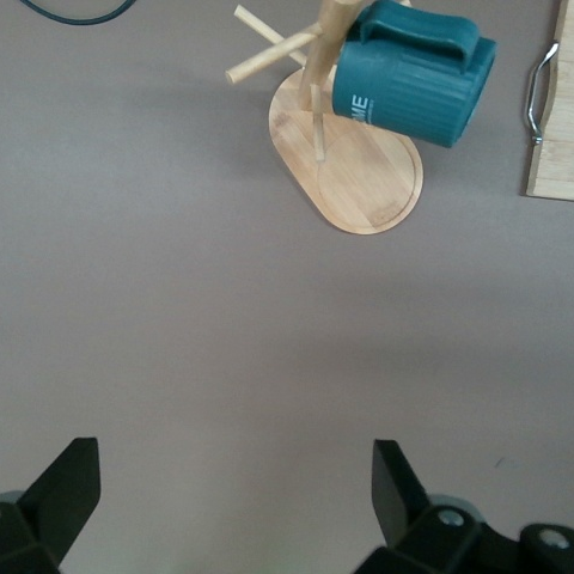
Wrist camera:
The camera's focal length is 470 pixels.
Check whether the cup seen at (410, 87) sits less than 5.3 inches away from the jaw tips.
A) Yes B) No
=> B
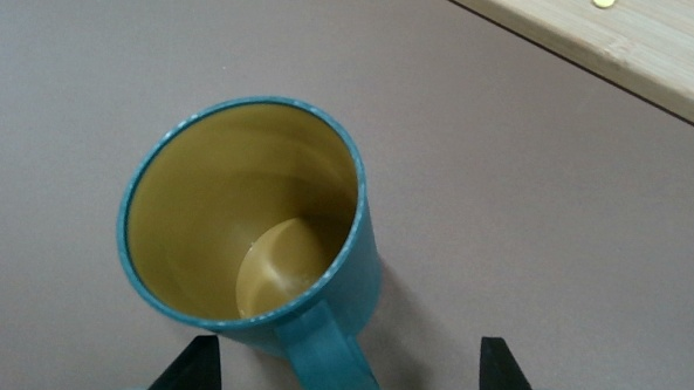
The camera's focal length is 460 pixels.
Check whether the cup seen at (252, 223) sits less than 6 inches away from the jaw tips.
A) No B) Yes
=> B
